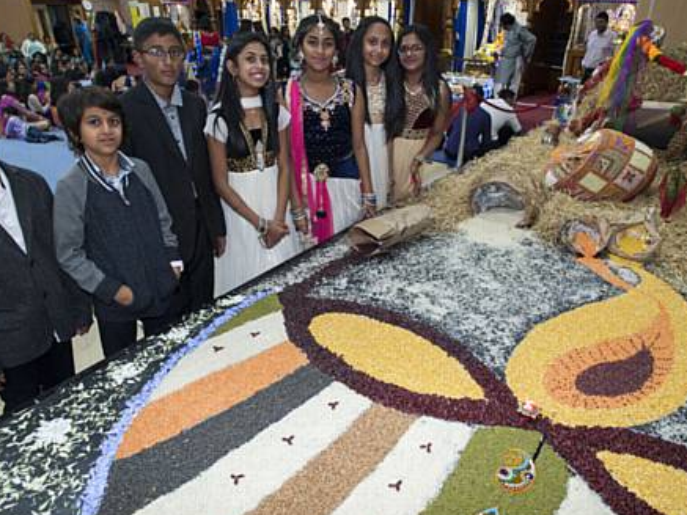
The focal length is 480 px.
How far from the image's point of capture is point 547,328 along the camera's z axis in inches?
63.8

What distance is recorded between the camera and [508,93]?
22.4 feet

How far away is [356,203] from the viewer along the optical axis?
2549mm

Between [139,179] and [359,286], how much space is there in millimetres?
840

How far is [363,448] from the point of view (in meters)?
1.17

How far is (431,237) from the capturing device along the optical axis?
89.8 inches

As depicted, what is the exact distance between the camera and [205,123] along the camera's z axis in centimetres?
199

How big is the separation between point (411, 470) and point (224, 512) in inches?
16.5

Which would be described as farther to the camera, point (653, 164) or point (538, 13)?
point (538, 13)

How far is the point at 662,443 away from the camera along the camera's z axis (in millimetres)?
1162

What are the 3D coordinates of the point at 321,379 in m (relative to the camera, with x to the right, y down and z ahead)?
(-0.06, 0.35, 1.40)

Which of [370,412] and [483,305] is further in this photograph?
[483,305]

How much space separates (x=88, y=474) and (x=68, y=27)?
17294mm

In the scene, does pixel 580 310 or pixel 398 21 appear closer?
pixel 580 310

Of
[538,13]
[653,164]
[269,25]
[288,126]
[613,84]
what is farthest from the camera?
[269,25]

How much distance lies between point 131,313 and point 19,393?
396 millimetres

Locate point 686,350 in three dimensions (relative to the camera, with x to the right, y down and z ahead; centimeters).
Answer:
(114, 31, 151)

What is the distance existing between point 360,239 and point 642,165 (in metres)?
1.76

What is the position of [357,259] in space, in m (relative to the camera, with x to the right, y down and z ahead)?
(0.07, 0.01, 2.07)

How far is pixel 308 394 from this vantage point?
52.8 inches

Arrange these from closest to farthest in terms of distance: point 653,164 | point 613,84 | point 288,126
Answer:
point 288,126, point 653,164, point 613,84

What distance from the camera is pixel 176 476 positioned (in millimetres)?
1108

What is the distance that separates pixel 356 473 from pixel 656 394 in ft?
2.99
